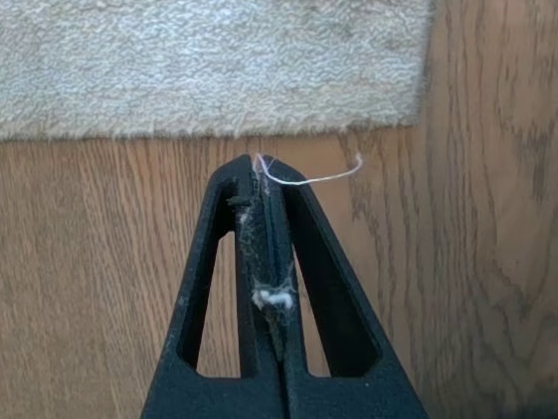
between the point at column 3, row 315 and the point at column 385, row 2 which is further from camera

the point at column 3, row 315

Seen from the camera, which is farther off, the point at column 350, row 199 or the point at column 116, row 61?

the point at column 350, row 199

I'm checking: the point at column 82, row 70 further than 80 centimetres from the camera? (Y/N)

N

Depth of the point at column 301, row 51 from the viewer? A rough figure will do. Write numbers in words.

forty centimetres

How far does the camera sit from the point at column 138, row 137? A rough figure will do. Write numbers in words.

forty-four centimetres

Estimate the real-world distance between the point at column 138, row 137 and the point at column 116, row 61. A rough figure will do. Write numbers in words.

six centimetres

